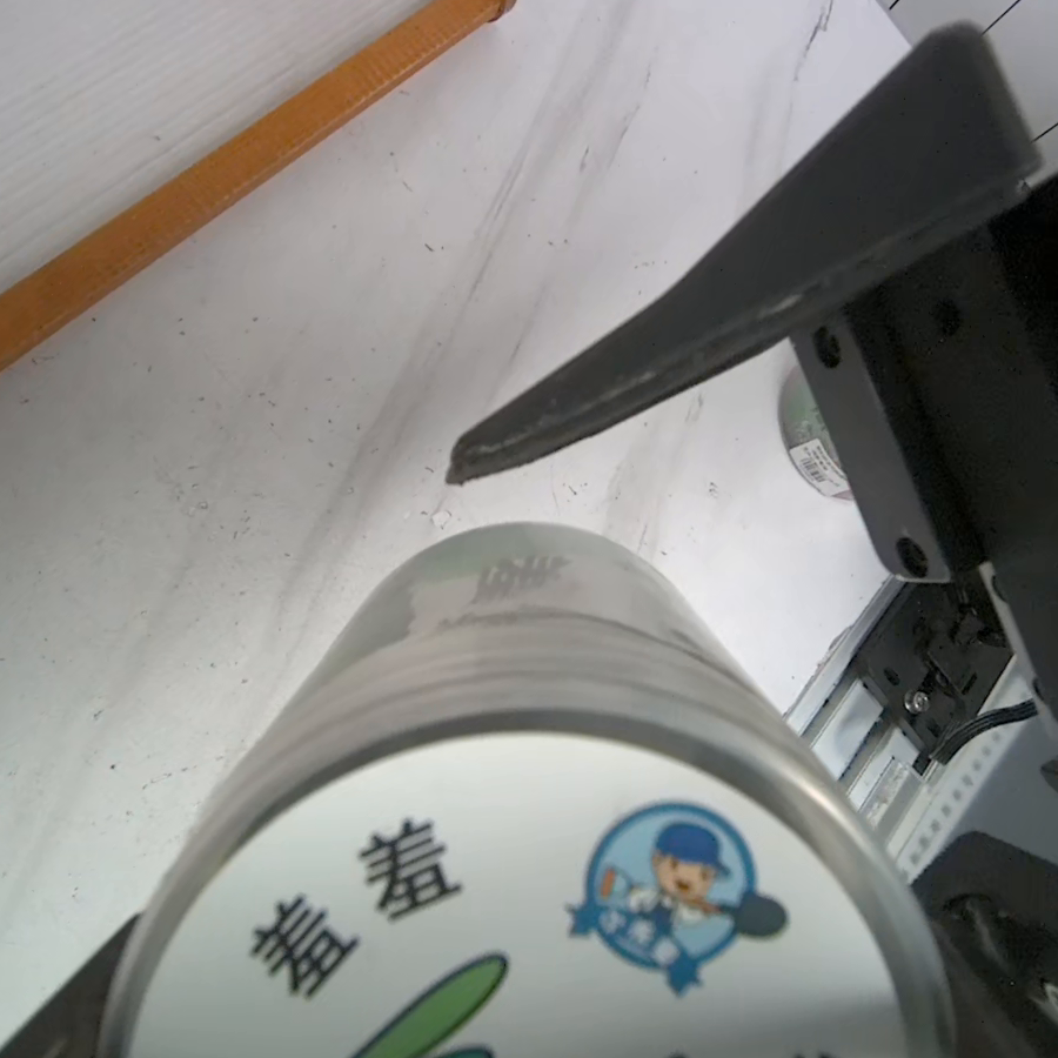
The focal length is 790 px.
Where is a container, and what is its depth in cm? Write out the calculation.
Position in the image: (531, 941)
Edge pixels: (179, 859), (885, 859)
Span in the image = 885 - 179 = 706 px
Physical span: about 6.2 cm
Distance from the camera = focal length * physical span / span in the image = 790 * 6.2 / 706 = 6.9 cm
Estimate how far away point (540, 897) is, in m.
0.07
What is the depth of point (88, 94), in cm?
34.4
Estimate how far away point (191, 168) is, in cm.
34.3
